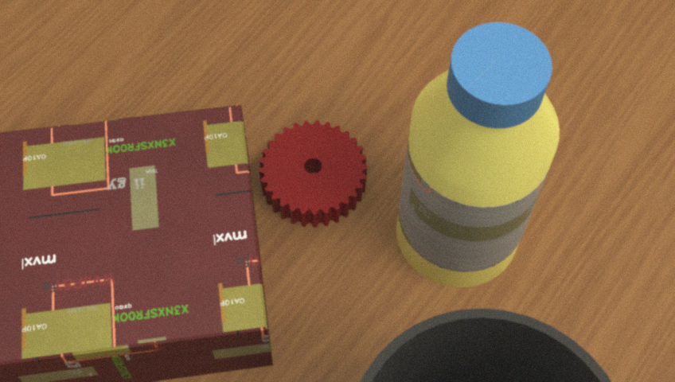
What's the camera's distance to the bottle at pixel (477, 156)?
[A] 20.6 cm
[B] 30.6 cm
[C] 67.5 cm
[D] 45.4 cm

[B]

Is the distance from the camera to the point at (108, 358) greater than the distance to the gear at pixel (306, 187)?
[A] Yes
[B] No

[B]

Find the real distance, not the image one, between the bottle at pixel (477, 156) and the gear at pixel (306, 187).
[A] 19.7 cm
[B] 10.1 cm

[B]

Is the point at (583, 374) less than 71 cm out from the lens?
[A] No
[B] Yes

[B]

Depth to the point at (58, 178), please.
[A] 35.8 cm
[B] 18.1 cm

[A]

